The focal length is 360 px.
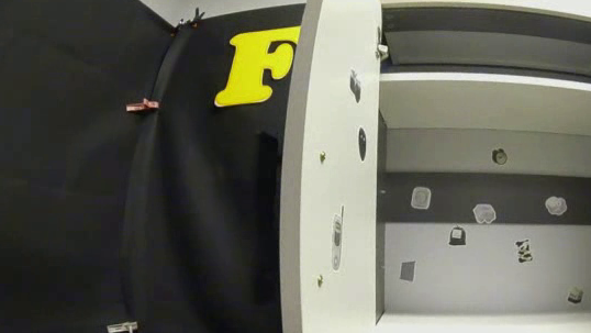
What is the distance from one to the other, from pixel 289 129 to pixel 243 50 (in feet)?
3.245

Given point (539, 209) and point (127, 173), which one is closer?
point (539, 209)

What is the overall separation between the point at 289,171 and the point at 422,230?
547mm

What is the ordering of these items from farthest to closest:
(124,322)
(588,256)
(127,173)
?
(127,173), (124,322), (588,256)

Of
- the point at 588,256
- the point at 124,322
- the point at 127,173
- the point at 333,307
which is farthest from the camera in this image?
the point at 127,173

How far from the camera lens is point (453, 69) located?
2.425 ft

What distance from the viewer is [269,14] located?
1139 millimetres

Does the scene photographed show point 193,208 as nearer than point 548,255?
No

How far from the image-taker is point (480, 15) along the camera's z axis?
20.42 inches

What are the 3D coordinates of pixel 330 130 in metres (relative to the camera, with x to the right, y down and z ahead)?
(0.026, -0.032, 0.274)

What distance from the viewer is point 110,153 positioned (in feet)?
3.133

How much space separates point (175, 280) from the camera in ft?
3.104

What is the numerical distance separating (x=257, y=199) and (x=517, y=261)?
678 millimetres

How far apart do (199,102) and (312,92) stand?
0.925 m

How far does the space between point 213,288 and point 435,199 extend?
658mm

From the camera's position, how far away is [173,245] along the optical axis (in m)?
0.983

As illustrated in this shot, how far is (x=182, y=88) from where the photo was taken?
1.121 metres

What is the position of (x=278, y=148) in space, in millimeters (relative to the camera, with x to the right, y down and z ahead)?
(-49, -56, 982)

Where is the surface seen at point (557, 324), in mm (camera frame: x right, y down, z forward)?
(445, 299, 421)

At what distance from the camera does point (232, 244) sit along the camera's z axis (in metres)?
0.944

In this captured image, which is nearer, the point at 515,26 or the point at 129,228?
the point at 515,26

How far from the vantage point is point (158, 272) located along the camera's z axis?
0.956m

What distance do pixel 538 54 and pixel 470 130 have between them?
25.6 centimetres
